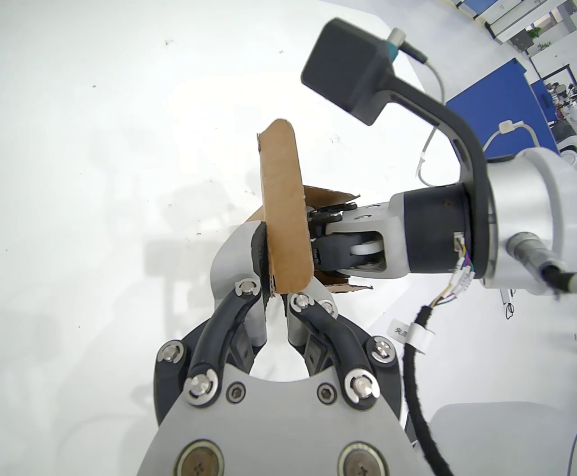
Q1. Pixel (488, 35) further away than pixel (283, 206)? (Y/N)
A1. Y.

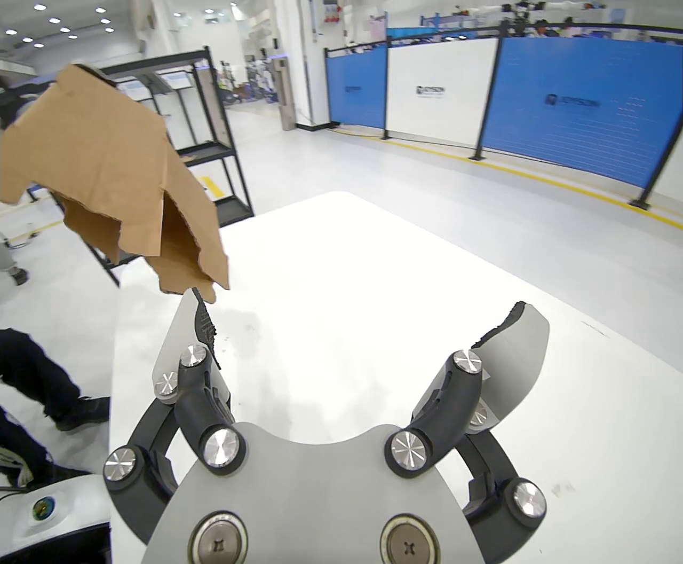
Q2. Pixel (463, 228) further away than pixel (217, 420)? (Y/N)
A2. Y.

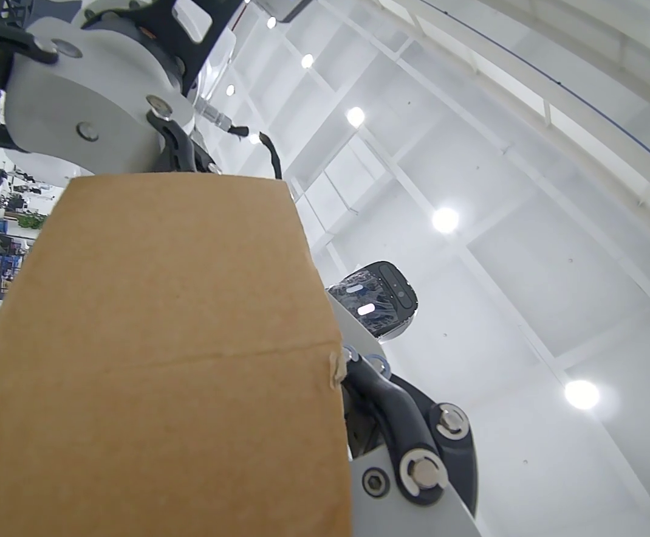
Q3. The brown corrugated-cardboard carton at (166, 346) further away than pixel (599, 373)? (Y/N)
A3. N.

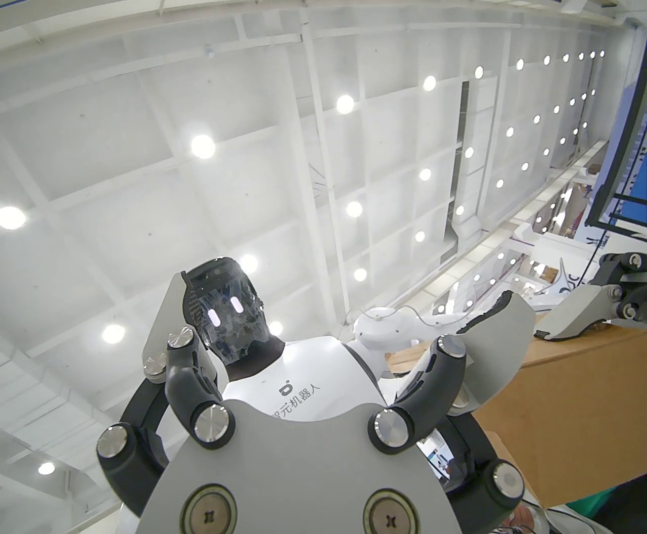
Q4. Pixel (235, 325) further away than pixel (560, 369)? (Y/N)
A4. Y.

